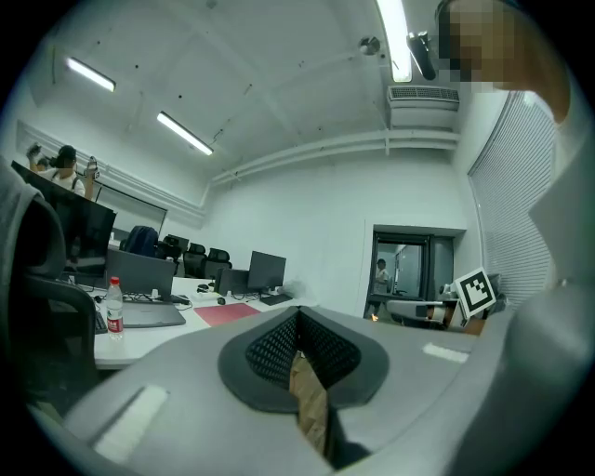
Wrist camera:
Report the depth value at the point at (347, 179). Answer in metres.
1.956 metres.
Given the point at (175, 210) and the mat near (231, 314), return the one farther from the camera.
The point at (175, 210).
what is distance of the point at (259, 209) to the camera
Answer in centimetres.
265.3 centimetres.
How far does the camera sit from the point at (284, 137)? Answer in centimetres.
235.4 centimetres.
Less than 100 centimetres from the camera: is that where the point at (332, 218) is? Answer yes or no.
No.
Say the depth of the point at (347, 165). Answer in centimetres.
202.5 centimetres.
